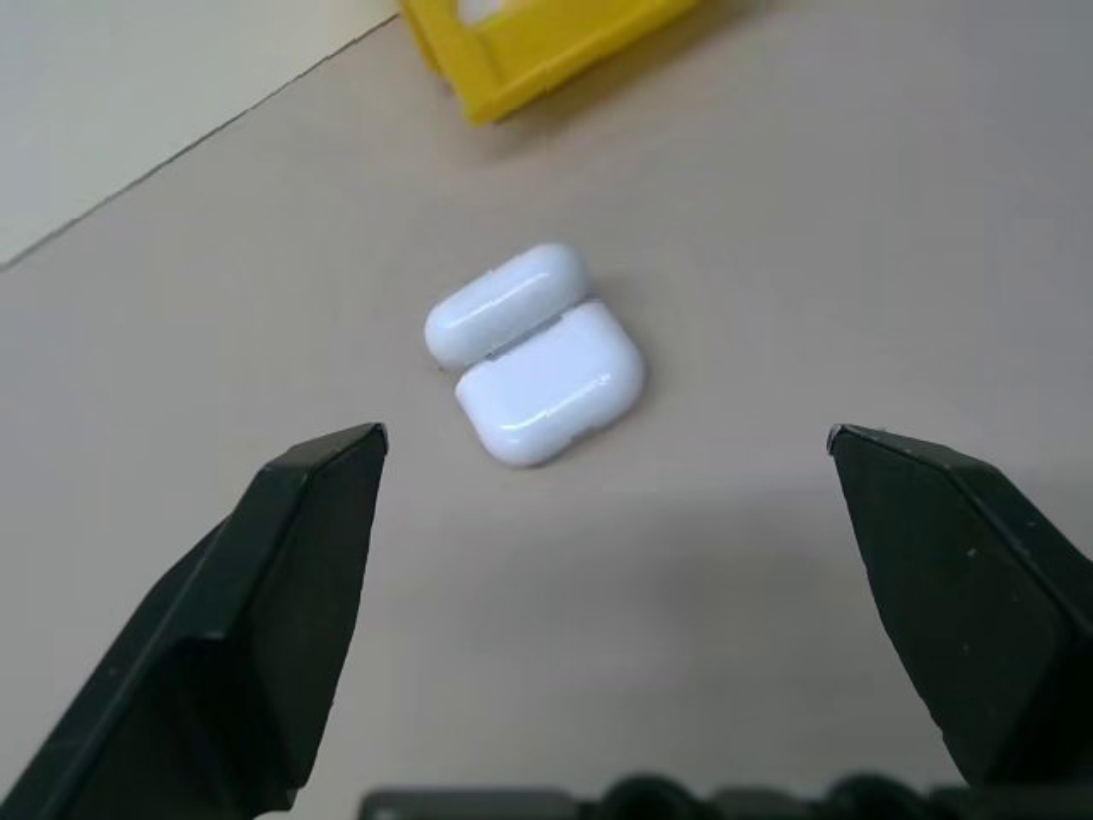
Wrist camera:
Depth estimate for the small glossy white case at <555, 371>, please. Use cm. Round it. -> Around 17 centimetres.
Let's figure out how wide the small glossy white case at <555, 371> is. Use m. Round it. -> Around 0.05 metres.
